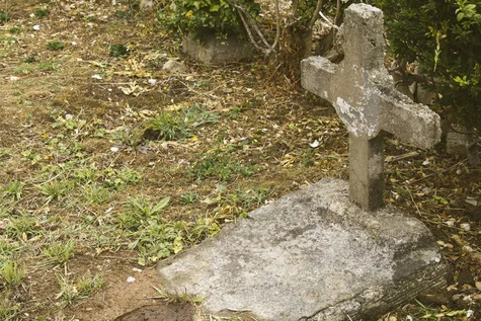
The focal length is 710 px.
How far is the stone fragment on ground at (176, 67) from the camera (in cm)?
668.4
